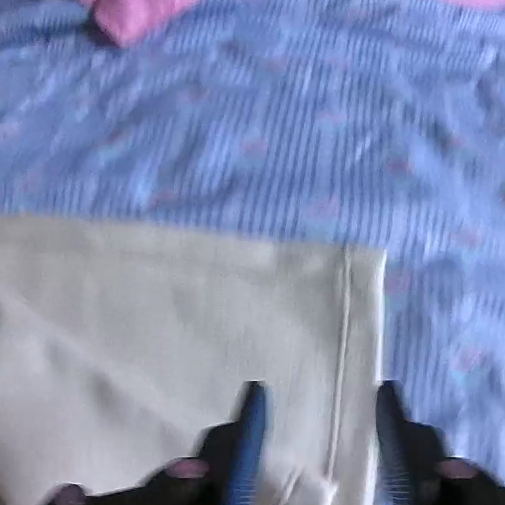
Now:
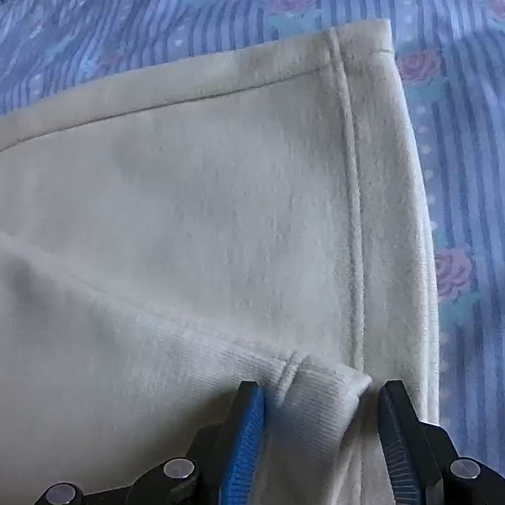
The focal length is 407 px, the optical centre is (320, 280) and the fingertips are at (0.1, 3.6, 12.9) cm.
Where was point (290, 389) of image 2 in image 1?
[291, 486]
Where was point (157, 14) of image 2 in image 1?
[209, 165]
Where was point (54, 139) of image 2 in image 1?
[116, 263]
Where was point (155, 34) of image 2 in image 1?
[206, 189]
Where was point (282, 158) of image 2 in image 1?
[298, 338]
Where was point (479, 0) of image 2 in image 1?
[449, 228]
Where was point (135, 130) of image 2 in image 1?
[191, 284]
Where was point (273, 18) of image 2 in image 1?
[305, 220]
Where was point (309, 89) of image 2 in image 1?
[323, 293]
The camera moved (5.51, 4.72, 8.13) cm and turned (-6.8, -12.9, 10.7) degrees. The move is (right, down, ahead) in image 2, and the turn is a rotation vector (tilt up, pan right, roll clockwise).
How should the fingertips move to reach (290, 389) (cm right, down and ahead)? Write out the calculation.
Match in image 1: (291, 486)
Lens distortion: significant, but it mostly cancels in the depth
With the camera's turn undone = (291, 486) rotated by (6.8, 12.9, -10.7) degrees = (415, 425)
Shift in x = 415 − 290 = 125 px
Pixels from centre = 415 − 320 = 95 px
Depth = (focal length × move right − pixels from centre × move ahead) ÷ shift = (407 × 5.51 − 95 × 8.13) ÷ 125 = (2242.57 − 772.35) ÷ 125 = 1470.22 ÷ 125 = 11.8 cm
Right of the camera = (x − centre x) × depth ÷ focal length = (290 − 320) × 11.8 ÷ 407 = -0.9 cm
Down from the camera = (y − centre y) × depth ÷ focal length = (389 − 280) × 11.8 ÷ 407 = 3.2 cm
From the fingertips = (right, down, depth) − fingertips = (-0.9, 3.2, 11.8) − (0.1, 3.6, 12.9) = (-1.0, -0.4, -1.1) cm
Is that point where the fingertips would close? yes
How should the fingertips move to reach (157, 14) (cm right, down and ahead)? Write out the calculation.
Match in image 1: (209, 165)
Lens distortion: too large to triangulate
Estimated depth ≈ 16.8 cm
Right of the camera ≈ -8.6 cm
Down from the camera ≈ -14.1 cm
From the fingertips = (right, down, depth) − fingertips = (-8.6, -14.1, 16.8) − (0.1, 3.6, 12.9) = (-8.7, -17.7, 3.9) cm
Is that point where the fingertips would close? no
